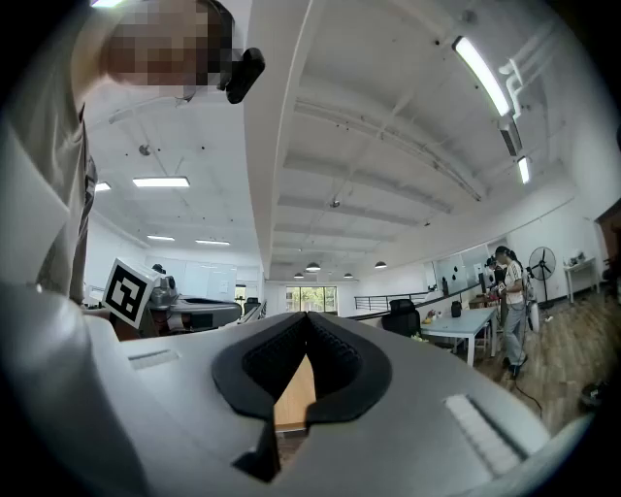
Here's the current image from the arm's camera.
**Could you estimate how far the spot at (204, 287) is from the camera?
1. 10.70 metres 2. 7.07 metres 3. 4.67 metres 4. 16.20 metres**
3

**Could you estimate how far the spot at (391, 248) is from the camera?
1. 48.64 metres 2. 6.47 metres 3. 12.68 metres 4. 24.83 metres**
2

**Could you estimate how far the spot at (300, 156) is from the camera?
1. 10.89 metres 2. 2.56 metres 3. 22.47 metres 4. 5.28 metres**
2

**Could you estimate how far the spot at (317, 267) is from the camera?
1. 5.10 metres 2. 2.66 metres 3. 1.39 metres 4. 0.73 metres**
1

